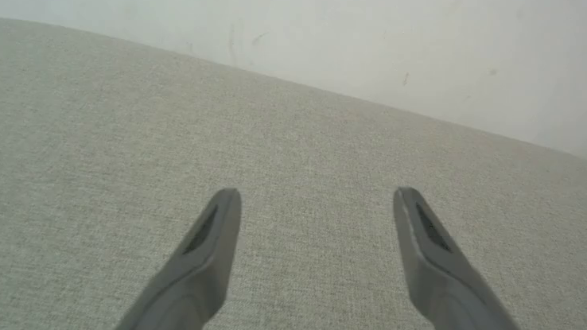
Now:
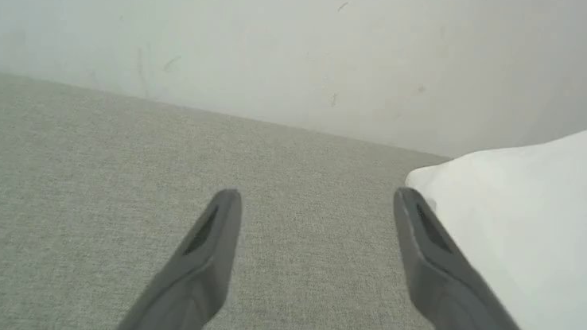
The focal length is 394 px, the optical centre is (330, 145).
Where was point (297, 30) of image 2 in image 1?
[376, 10]
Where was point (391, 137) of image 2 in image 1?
[459, 119]
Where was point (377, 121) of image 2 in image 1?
[446, 102]
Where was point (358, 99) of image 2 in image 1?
[429, 79]
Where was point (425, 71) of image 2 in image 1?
[498, 55]
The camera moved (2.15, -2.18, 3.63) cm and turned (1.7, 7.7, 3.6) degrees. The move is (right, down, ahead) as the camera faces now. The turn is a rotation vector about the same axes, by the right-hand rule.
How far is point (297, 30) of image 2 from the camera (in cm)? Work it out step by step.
Match in image 1: (376, 10)
Lens distortion: small
Without the rotation = (376, 10) rotated by (-1.7, -7.7, -3.6) degrees = (315, 23)
Parallax in x = 315 − 297 = 18 px
Pixels from centre = 315 − 330 = -15 px
Depth = (focal length × move right − pixels from centre × move ahead) ÷ parallax = (394 × 2.15 − (-15) × 3.63) ÷ 18 = (847.1 − (-54.45)) ÷ 18 = 901.55 ÷ 18 = 50.1 cm
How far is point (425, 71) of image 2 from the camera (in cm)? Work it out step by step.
Match in image 1: (498, 55)
Lens distortion: small
Without the rotation = (498, 55) rotated by (-1.7, -7.7, -3.6) degrees = (432, 63)
Parallax in y = 63 − 71 = -8 px, too small to triangulate
Estimated depth ≈ 56.3 cm
